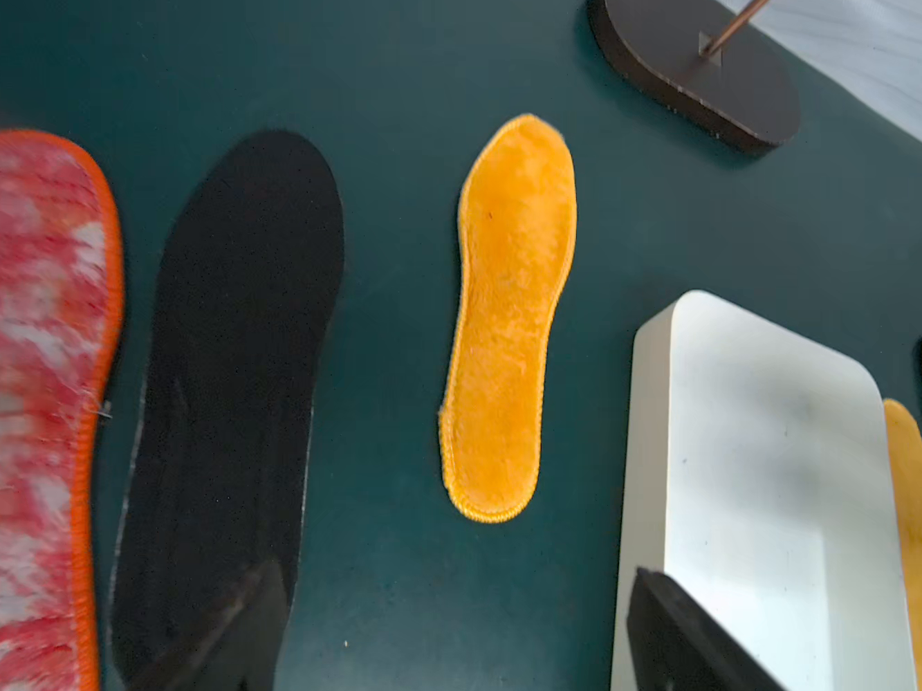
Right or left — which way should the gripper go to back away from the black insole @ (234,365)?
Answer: right
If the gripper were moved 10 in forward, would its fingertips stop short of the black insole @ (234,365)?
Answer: no
